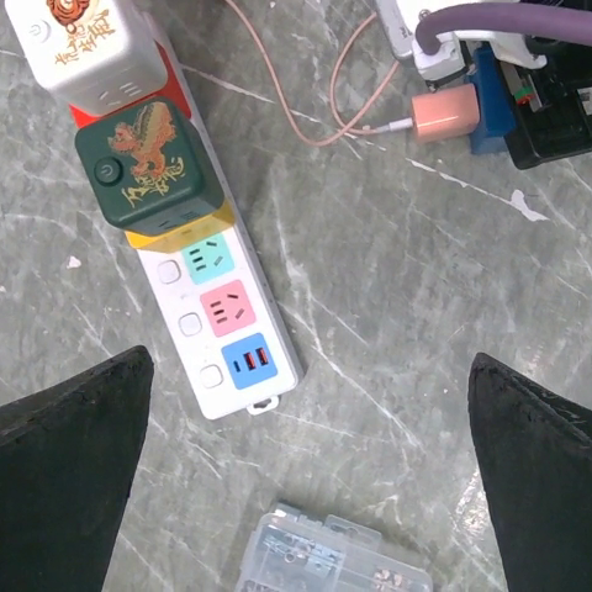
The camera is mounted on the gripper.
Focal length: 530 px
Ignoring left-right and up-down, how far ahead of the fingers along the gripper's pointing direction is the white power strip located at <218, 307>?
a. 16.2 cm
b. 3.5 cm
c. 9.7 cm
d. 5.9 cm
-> a
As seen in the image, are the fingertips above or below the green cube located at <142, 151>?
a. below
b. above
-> a
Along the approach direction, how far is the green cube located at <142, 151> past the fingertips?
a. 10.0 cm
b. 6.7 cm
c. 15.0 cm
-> c
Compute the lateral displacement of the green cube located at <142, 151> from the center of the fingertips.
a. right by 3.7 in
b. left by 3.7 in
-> b
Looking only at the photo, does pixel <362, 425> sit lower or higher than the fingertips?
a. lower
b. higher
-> a
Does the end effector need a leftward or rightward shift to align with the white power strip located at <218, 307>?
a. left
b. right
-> a
